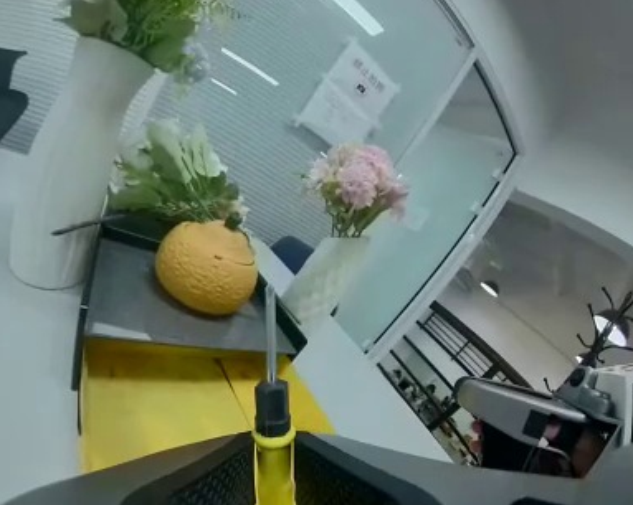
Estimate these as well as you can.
Is the distance from the camera to the screwdriver located at (271, 453) smaller than the distance from the camera to the surface at (169, 345)? (Y/N) -> Y
Is the surface at (380, 353) nearer the camera than the surface at (139, 233), or is it the reverse? Answer in a sentence. -> The surface at (139, 233) is closer.
Tell me the distance from the camera to the surface at (328, 500). Tell me briefly. -> Roughly 61 millimeters.
